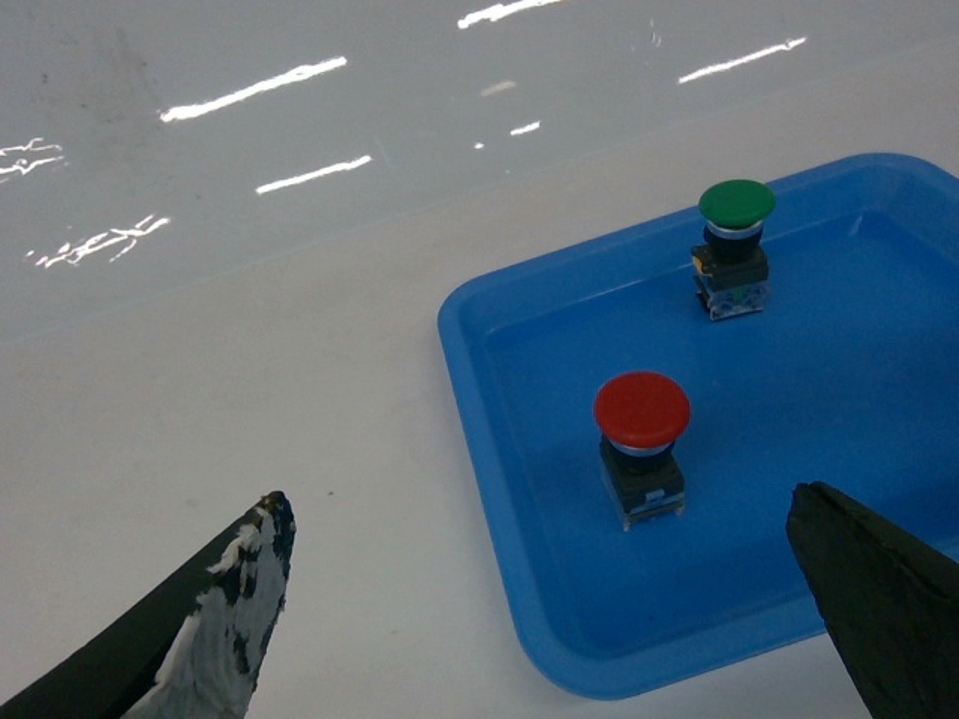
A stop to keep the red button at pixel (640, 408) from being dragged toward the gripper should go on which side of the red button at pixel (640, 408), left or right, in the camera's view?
left
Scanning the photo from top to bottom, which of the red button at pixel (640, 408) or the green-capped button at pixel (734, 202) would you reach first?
the green-capped button
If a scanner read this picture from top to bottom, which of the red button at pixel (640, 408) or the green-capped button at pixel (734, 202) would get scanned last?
the red button
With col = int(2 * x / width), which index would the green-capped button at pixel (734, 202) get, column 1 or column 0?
column 1
